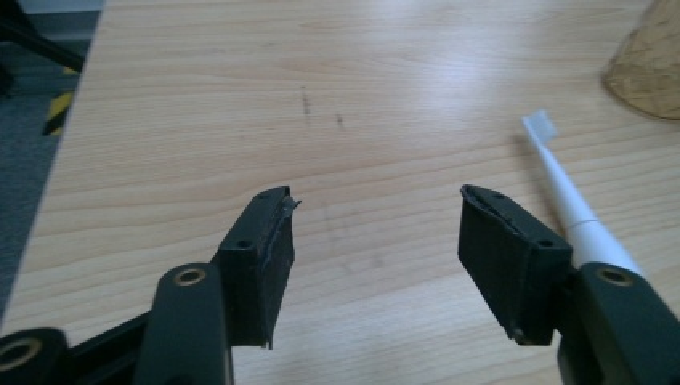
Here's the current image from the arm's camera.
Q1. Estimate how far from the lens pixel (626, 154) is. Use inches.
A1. 9.0

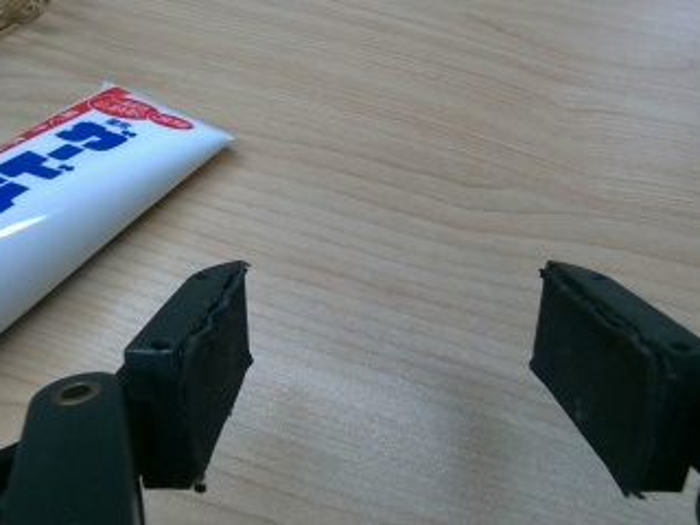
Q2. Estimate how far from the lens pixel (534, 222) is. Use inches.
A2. 6.2

